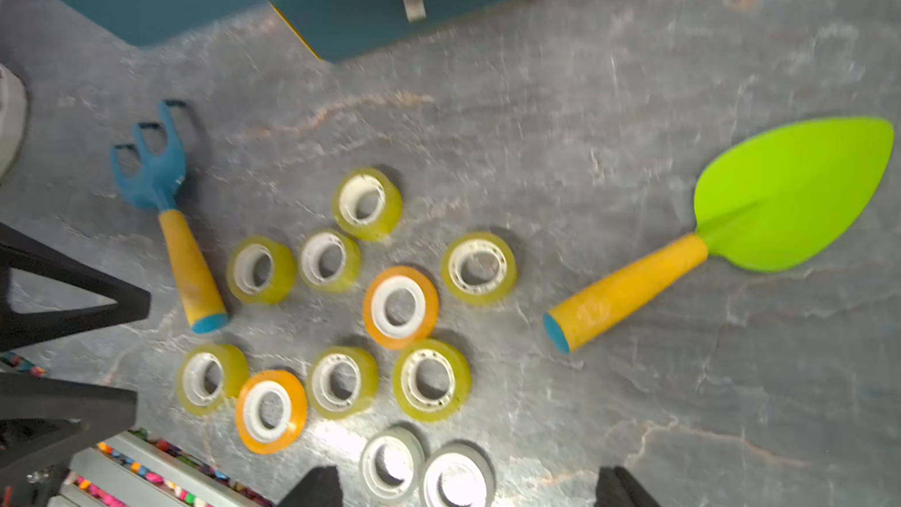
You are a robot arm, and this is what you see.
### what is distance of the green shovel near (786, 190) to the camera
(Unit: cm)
22.8cm

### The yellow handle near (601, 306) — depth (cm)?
21.3cm

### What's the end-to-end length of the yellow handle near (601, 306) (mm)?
106mm

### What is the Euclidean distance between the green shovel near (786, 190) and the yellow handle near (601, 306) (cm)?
13.1cm

